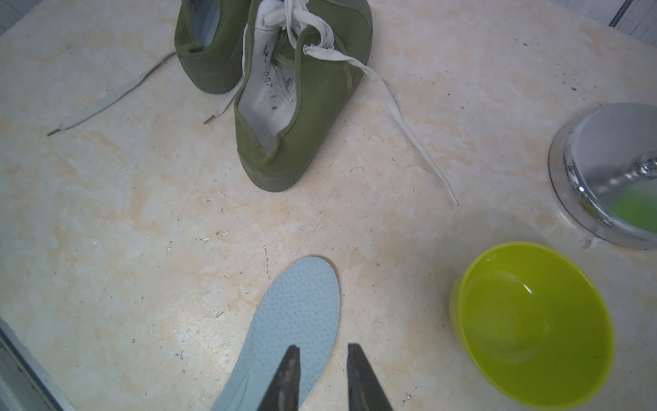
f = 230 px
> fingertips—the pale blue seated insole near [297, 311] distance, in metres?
Roughly 0.139 m.
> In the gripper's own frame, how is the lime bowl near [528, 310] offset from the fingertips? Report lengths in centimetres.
18.8 cm to the right, 8.1 cm down, 9.4 cm forward.
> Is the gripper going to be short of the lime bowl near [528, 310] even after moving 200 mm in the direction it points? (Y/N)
N.
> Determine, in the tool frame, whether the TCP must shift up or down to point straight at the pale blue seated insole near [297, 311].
Down.
